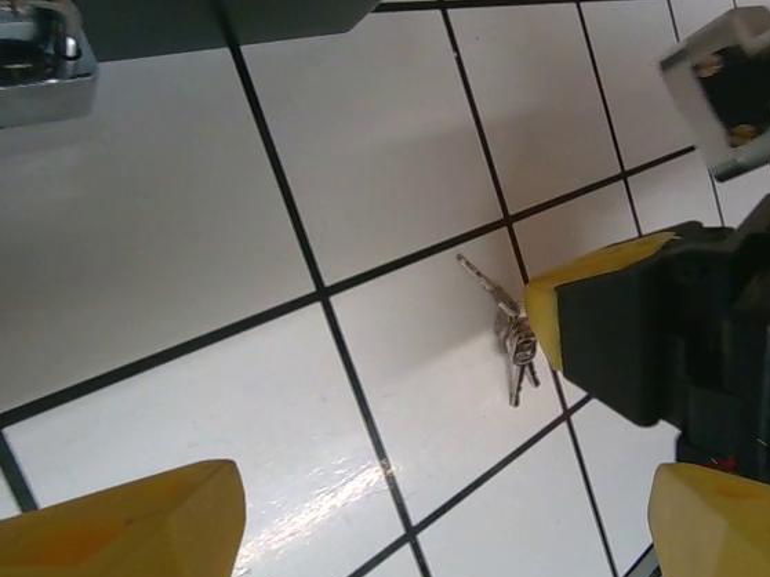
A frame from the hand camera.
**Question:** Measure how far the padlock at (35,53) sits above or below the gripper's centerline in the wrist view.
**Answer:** Offset is 6.6 cm up.

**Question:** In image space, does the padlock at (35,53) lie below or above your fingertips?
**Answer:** In the picture, the padlock at (35,53) is above the fingertips.

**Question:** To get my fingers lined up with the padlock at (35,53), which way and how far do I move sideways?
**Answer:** Close to 9.5 cm to the left.

